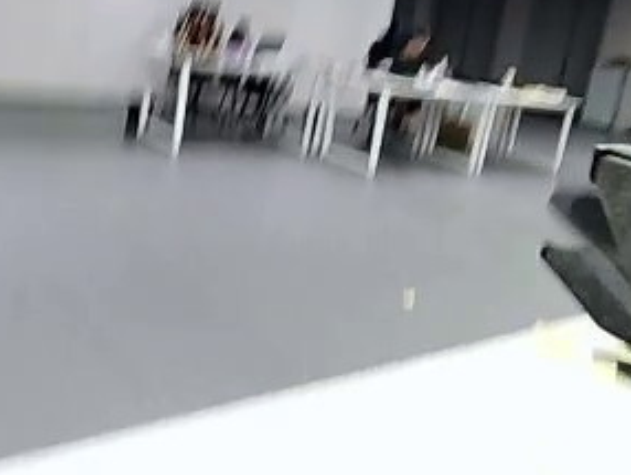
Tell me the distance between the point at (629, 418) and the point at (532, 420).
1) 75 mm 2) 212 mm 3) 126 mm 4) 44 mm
3
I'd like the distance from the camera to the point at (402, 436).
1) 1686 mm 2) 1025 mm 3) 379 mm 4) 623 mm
4
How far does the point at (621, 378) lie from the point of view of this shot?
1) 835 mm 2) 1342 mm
1
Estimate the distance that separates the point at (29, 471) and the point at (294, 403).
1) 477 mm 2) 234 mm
2
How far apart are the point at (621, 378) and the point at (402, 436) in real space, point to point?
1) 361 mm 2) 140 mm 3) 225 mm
1
